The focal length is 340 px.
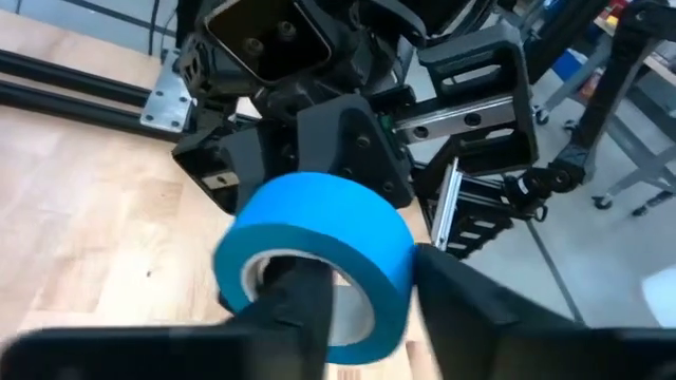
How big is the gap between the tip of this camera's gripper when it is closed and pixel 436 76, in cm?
6.8

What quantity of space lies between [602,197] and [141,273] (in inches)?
141.92

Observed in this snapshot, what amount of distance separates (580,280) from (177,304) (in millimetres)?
2540

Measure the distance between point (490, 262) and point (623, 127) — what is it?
2522 mm

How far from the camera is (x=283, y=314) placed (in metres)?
0.062

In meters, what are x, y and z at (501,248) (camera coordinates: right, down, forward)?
(0.966, 0.331, 2.052)

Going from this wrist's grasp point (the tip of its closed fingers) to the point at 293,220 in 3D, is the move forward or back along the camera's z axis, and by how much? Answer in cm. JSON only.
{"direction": "back", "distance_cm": 2.4}

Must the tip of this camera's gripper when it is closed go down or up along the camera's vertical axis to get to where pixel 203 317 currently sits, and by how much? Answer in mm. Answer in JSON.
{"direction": "down", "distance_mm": 104}

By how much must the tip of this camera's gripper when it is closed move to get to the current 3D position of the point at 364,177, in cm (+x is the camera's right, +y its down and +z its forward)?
(0.0, -2.6, 3.6)

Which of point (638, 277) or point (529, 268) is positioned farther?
point (638, 277)

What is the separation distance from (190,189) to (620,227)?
359.2 centimetres

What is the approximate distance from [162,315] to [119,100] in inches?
11.75

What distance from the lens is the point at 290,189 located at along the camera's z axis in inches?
3.81

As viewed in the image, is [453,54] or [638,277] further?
[638,277]

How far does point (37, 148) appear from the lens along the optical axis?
37.6 centimetres

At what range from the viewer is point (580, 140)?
604 millimetres

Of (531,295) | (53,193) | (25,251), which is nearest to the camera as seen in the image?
(25,251)

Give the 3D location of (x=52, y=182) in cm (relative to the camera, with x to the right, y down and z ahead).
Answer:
(-30.7, -1.2, 36.0)

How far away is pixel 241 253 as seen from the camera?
9.6cm

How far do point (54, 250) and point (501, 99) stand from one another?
1.298 feet

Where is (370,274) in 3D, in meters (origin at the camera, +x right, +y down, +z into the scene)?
(0.007, 0.020, 0.086)

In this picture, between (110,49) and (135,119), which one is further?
(110,49)

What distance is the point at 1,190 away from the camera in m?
0.335

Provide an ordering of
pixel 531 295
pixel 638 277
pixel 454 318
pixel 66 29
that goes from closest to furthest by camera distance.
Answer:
1. pixel 454 318
2. pixel 66 29
3. pixel 531 295
4. pixel 638 277

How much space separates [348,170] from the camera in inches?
5.67

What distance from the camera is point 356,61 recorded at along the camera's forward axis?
0.149 metres

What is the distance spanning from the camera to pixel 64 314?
0.295 metres
